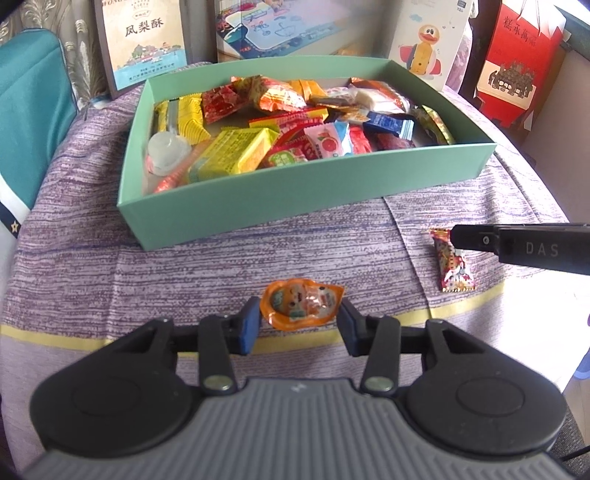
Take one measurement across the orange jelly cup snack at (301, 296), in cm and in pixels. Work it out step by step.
Actual size ≈ 2.9 cm
Opposite edges: (301, 278), (301, 328)
Apparent size = 328 − 278 = 50 px
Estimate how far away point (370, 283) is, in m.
0.200
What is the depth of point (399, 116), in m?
0.354
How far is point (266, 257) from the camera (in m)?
0.207
